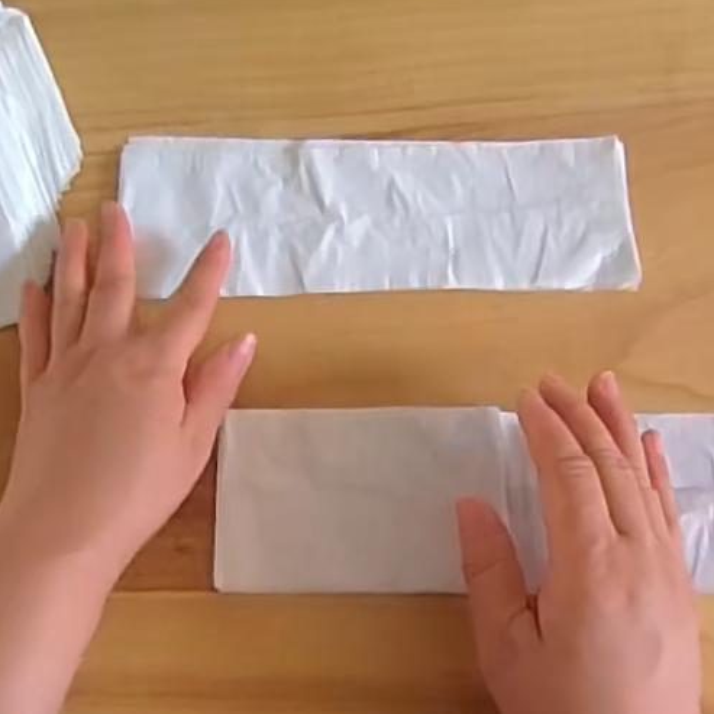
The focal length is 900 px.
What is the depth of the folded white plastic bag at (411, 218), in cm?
44.9
